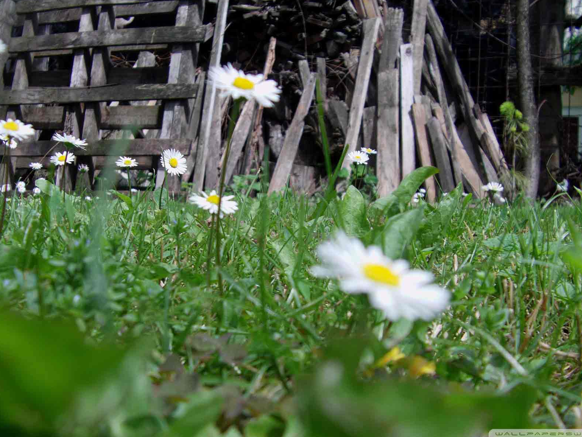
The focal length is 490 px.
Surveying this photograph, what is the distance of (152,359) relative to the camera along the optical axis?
2.27 ft

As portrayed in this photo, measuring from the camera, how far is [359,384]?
46 cm

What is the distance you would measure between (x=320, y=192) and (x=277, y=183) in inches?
20.2

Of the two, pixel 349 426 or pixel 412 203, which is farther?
pixel 412 203

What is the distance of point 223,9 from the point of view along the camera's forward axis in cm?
500

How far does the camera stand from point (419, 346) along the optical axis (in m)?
0.83

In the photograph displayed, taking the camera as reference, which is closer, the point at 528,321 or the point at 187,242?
the point at 528,321

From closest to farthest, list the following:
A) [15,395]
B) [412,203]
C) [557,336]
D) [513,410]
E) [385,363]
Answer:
[15,395] < [513,410] < [385,363] < [557,336] < [412,203]

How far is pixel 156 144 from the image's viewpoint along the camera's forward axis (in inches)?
184

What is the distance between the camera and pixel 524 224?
2.05m

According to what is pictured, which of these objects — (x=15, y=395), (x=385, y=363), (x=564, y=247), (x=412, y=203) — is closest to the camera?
(x=15, y=395)

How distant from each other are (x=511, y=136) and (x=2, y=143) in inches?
222

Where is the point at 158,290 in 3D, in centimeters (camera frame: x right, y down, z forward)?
(-24, 13, 89)

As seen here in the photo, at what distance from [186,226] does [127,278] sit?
66 cm

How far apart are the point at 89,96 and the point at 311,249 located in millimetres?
4138

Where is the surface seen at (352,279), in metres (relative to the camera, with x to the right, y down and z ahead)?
(0.07, 0.07, 0.54)

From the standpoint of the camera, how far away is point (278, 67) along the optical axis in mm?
5843

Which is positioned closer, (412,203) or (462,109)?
(412,203)

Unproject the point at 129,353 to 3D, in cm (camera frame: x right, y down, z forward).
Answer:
(-14, 11, 41)

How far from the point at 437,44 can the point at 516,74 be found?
4.62ft

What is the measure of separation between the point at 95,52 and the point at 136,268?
4745 millimetres

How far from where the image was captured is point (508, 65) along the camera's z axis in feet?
23.5

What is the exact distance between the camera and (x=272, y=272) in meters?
1.29
